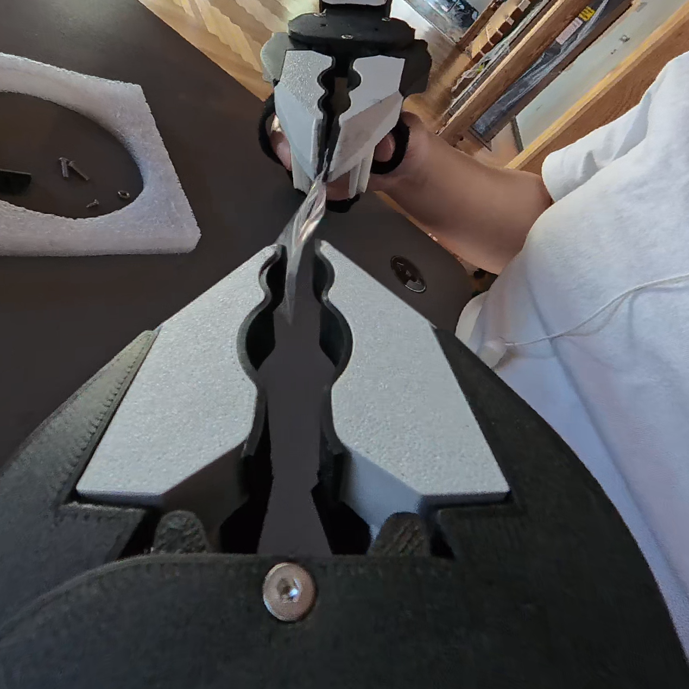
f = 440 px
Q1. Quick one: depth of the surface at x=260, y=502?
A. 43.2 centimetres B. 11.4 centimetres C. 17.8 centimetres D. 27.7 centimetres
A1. C. 17.8 centimetres

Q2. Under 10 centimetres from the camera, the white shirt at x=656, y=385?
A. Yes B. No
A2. B. No

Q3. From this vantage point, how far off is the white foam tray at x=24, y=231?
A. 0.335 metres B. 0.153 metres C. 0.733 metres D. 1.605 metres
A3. B. 0.153 metres

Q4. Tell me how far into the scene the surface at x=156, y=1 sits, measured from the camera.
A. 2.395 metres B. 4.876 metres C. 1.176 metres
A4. A. 2.395 metres

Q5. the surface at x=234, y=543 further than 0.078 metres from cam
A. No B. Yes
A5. B. Yes

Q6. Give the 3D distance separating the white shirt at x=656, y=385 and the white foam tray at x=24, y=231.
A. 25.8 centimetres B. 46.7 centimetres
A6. A. 25.8 centimetres

